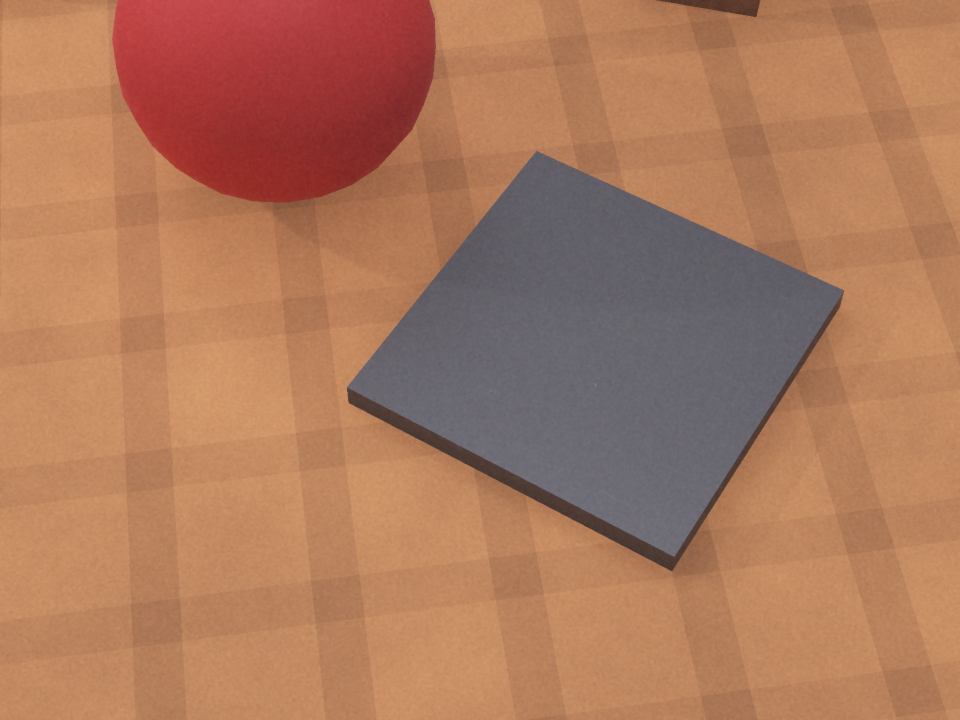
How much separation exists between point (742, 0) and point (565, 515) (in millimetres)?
161

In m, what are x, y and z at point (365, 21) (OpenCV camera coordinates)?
(-0.025, -0.074, 0.411)

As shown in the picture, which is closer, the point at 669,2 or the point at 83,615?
the point at 83,615

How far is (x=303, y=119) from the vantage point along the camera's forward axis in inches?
16.18

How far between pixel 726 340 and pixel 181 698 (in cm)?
14.4

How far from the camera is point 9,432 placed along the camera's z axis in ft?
1.371

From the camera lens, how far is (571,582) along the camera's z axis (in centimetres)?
39.5

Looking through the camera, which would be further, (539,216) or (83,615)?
(539,216)

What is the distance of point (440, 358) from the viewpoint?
16.59 inches

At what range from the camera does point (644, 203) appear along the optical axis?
0.448 m

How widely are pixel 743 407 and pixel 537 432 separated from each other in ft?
0.151

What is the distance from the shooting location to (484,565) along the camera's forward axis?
0.397m

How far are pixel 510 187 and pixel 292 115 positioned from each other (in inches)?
2.55

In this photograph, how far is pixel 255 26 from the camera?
1.323 ft

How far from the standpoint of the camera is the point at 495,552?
15.72 inches

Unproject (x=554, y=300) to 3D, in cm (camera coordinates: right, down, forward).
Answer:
(1.7, -1.4, 43.1)

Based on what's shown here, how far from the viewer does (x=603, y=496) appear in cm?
40.0

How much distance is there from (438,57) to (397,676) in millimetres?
176

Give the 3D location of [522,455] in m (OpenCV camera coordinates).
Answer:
(0.009, 0.021, 0.406)

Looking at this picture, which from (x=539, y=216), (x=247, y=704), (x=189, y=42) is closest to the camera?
(x=247, y=704)

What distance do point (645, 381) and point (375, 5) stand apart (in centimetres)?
10.2

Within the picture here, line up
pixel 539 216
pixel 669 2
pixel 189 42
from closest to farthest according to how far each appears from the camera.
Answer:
pixel 189 42, pixel 539 216, pixel 669 2

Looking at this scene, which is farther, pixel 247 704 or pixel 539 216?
pixel 539 216
